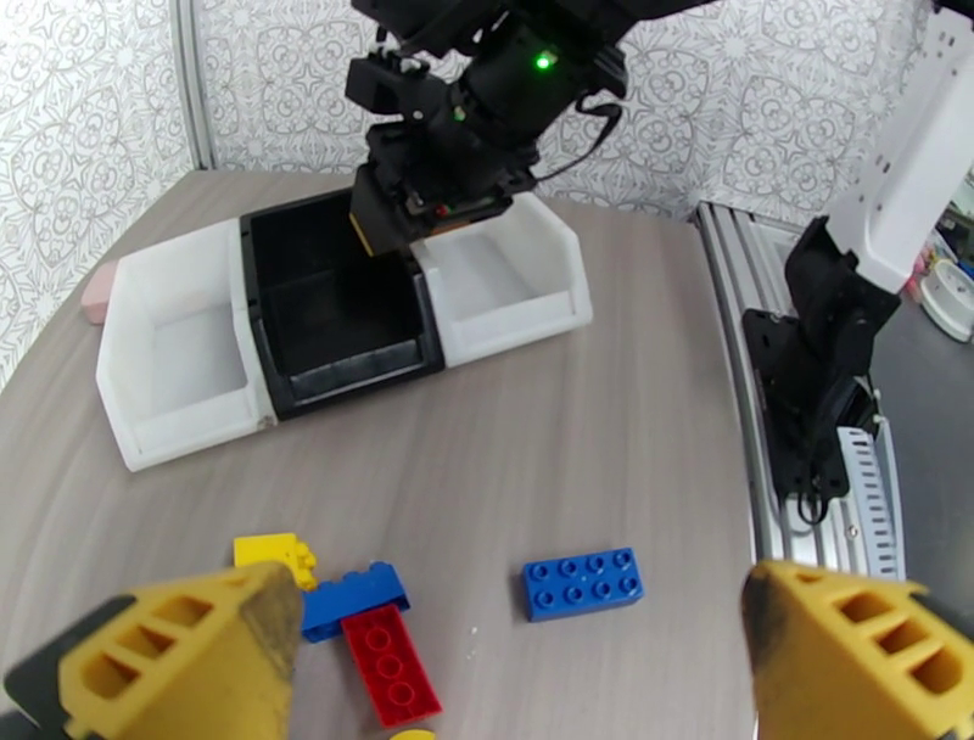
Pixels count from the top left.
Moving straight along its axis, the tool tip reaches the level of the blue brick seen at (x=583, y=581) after 0.111 metres.
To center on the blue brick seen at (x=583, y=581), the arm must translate right.
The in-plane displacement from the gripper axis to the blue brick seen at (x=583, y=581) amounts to 0.037 metres to the right and 0.142 metres down.
